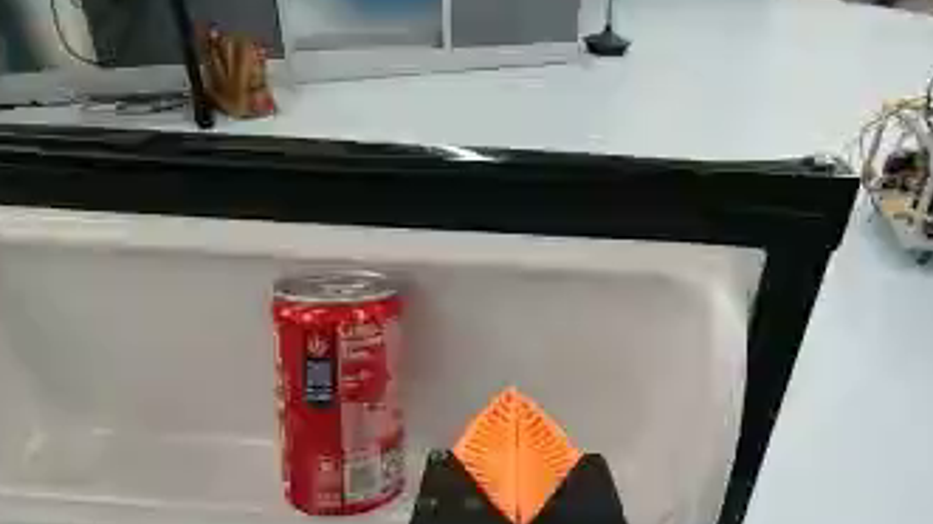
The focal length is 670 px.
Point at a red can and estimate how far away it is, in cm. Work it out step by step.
Location: (334, 316)
Endpoints: (277, 393), (396, 393)
Size in the image = 396 - 277 = 119 px
Real size ~ 5.0 cm
Distance = focal length * real size / size in the image = 670 * 5.0 / 119 = 28.2 cm
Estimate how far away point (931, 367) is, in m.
1.584
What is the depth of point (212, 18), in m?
3.127
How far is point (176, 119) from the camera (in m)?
2.917
